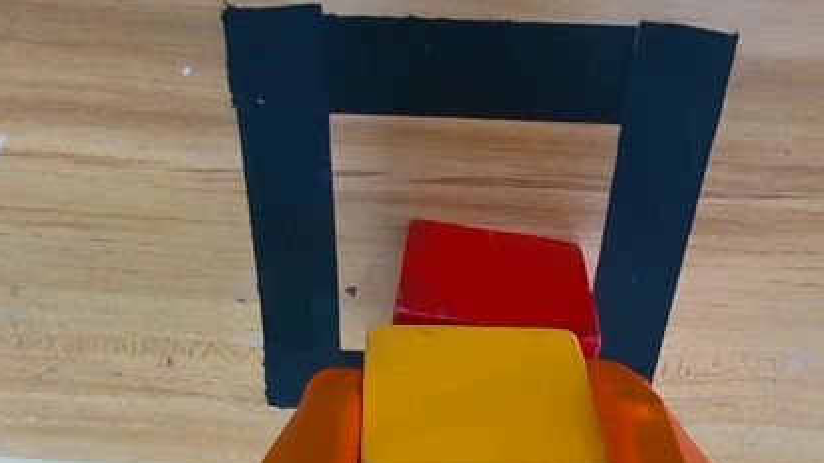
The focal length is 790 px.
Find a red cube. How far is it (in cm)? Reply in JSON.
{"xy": [465, 276], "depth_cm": 16.2}
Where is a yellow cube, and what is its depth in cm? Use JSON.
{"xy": [483, 450], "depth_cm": 12.1}
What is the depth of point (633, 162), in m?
0.170
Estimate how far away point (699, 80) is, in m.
0.159
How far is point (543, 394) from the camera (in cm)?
13.1
